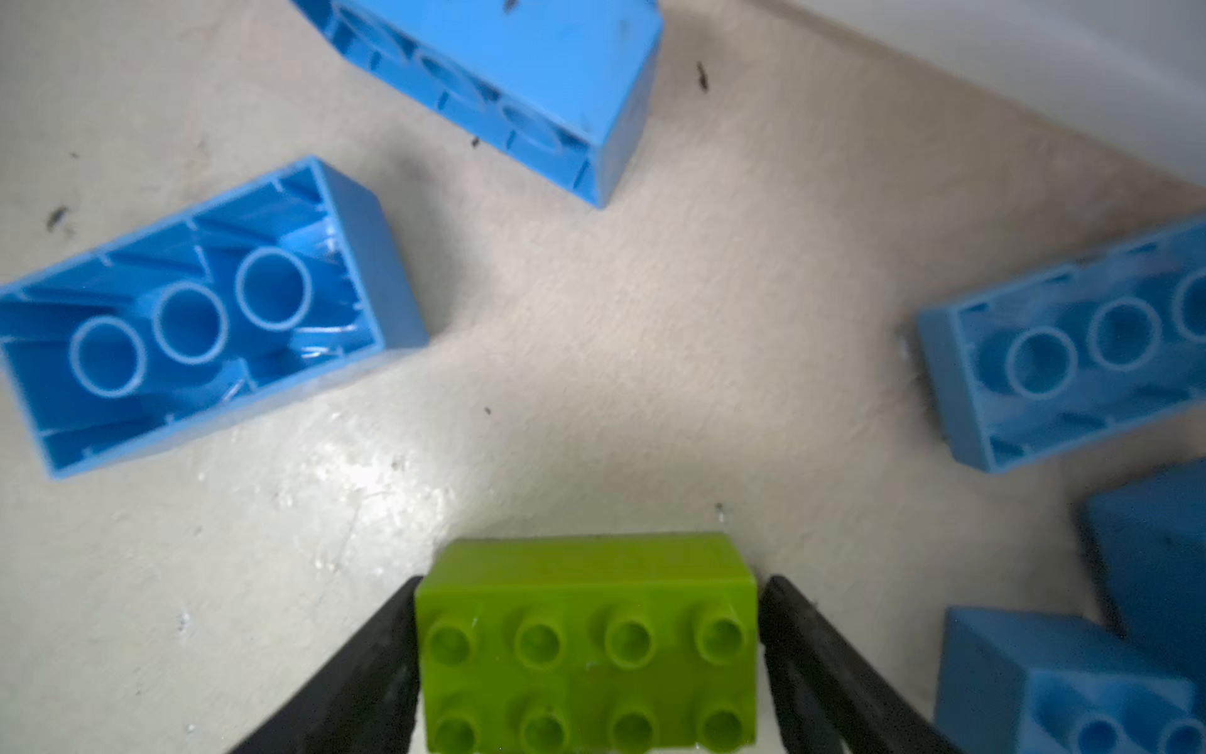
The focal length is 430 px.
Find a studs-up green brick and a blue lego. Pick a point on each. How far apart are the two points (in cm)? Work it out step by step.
Studs-up green brick: at (588, 639), depth ≈ 7.8 cm
Blue lego: at (257, 294), depth ≈ 7.5 cm
Gap across the image ≈ 8.3 cm
Depth gap = 7.8 - 7.5 = 0.3 cm
Total distance = √(gap across the image² + depth gap²) = √(8.3² + 0.3²) = 8.3 cm
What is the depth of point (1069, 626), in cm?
9.3
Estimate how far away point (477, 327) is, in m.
0.09
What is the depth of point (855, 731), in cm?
6.3
